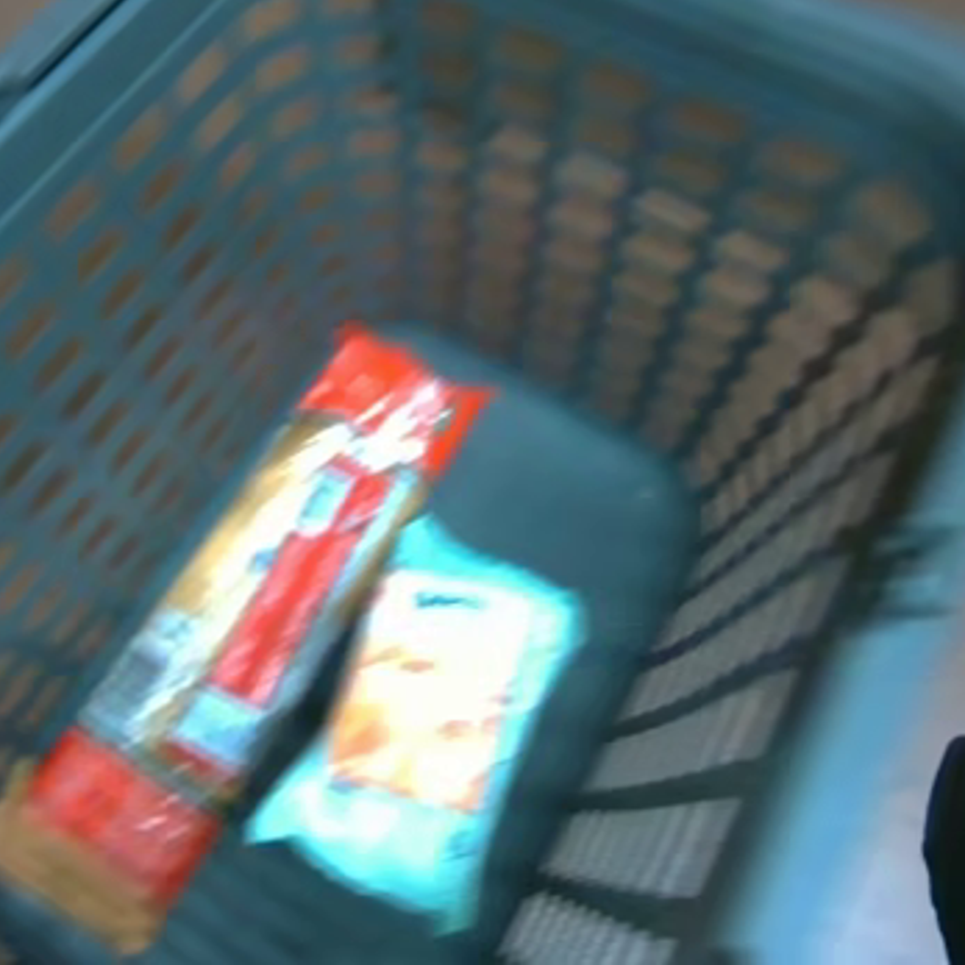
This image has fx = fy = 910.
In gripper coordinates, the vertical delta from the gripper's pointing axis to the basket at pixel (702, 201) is 1.3 cm up.
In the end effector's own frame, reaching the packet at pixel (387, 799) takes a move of 1.6 cm left, 16.2 cm down and 15.3 cm forward.
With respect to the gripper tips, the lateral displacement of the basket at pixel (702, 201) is 9.8 cm right.
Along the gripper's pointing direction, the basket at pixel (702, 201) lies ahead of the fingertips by 27.3 cm.
